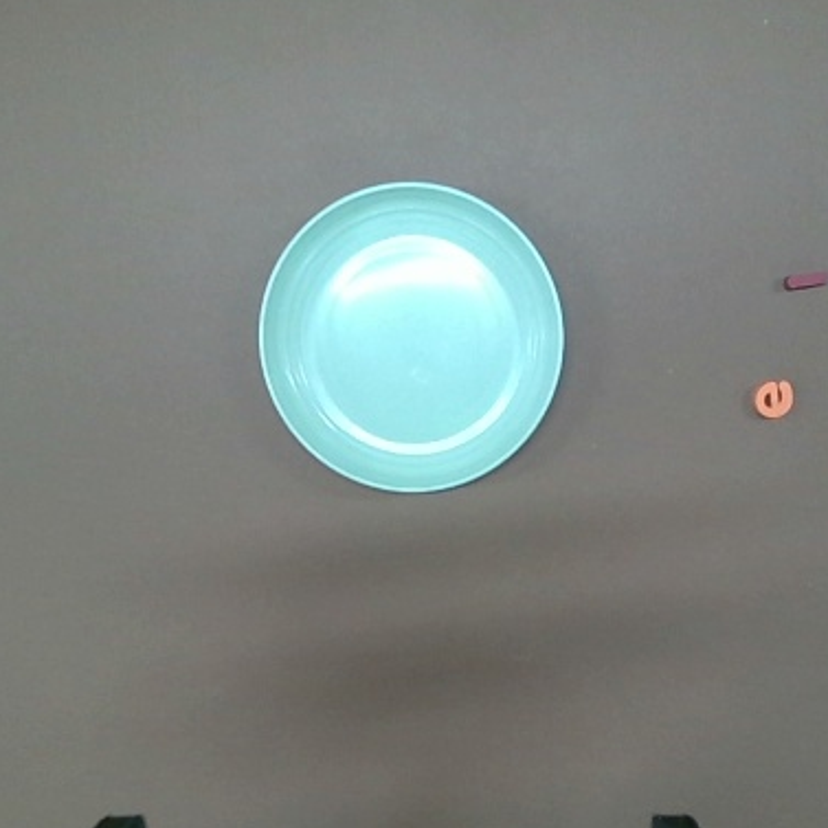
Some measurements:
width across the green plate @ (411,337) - 19.7 cm
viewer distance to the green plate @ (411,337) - 57.1 cm
